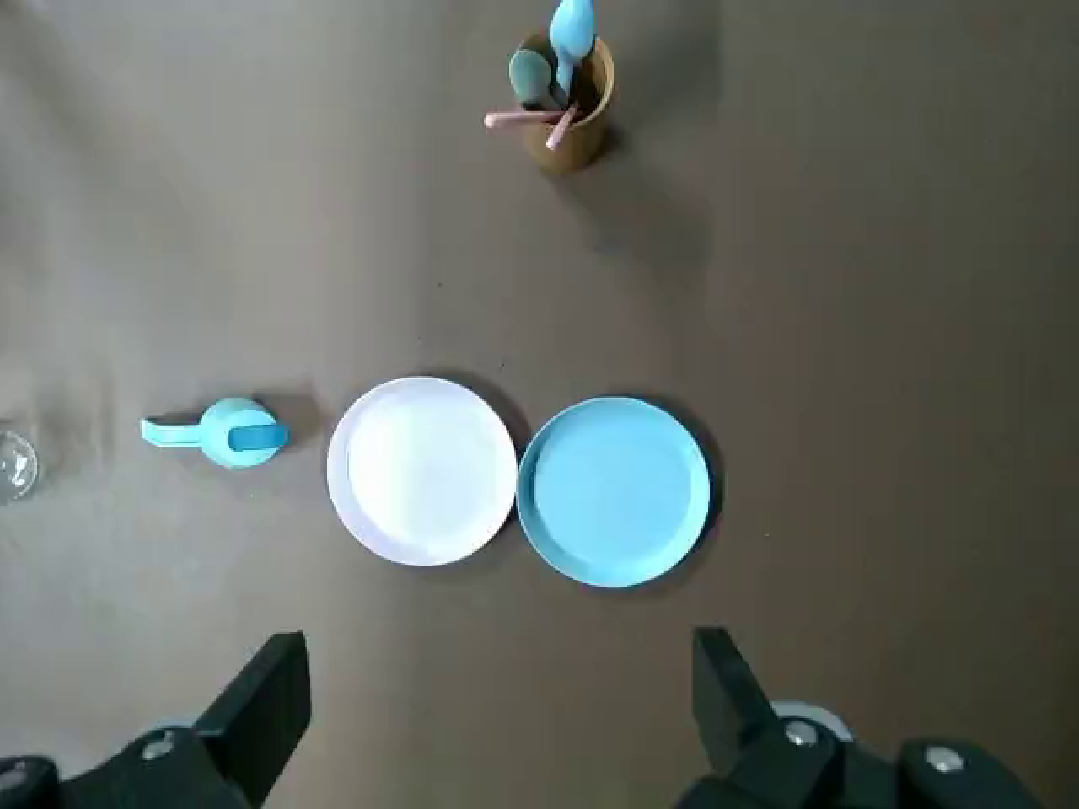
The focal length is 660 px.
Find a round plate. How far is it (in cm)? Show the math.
Pixel: (612, 491)
Edges: (518, 492), (715, 492)
Size in pixels = 715 − 518 = 197 px
Physical size ≈ 18.9 cm
Depth = focal length × physical size / size in pixels = 660 × 18.9 / 197 = 63.3 cm
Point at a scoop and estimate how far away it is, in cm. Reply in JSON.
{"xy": [228, 432], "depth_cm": 57.8}
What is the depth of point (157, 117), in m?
0.624
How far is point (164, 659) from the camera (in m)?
0.671
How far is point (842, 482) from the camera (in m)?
0.629
